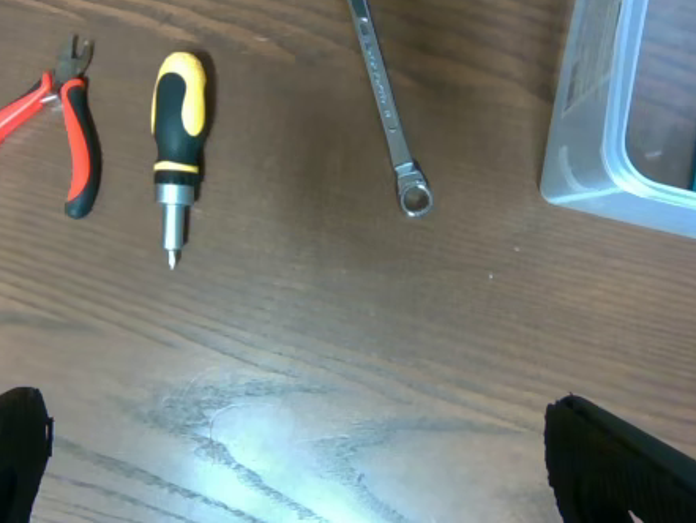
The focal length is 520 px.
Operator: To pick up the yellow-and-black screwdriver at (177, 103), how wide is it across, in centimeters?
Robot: 2.3 cm.
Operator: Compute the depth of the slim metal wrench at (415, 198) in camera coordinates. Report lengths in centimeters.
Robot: 29.4 cm.
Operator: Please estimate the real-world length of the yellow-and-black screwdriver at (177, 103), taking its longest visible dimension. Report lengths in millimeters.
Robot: 115 mm.
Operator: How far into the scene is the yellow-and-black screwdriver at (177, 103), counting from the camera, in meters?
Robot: 0.279 m.
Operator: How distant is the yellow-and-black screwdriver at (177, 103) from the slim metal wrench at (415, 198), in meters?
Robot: 0.143 m.
